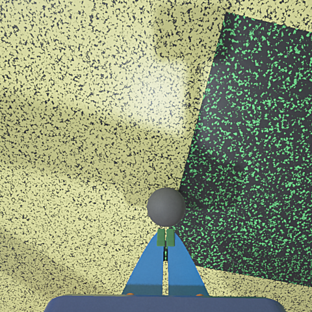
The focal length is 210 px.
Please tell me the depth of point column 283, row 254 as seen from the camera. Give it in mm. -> Somewhere near 255 mm.
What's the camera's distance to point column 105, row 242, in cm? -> 26.9 cm or so.
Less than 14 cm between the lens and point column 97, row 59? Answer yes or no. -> no
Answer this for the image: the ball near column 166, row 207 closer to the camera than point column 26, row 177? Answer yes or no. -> yes
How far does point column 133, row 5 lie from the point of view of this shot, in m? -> That's 0.175 m.
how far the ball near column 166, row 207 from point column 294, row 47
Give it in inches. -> About 7.0 in.
